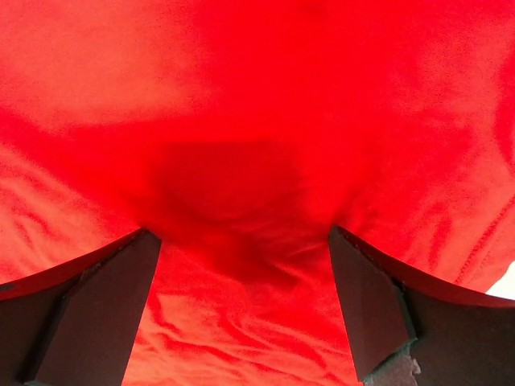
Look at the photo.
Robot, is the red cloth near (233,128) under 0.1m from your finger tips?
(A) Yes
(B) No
A
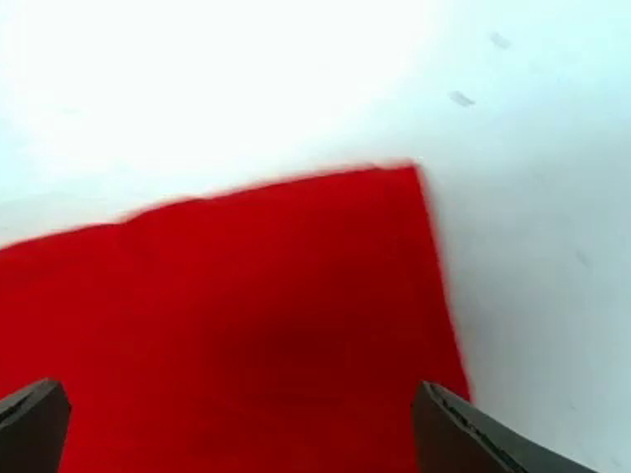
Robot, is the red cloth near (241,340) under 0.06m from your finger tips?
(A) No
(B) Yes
A
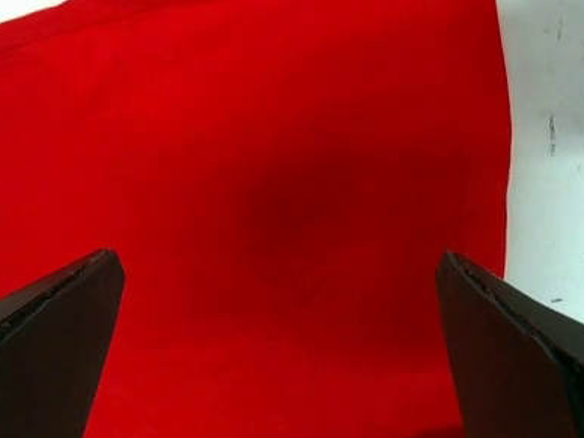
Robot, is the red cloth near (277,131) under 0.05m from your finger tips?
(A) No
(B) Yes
A
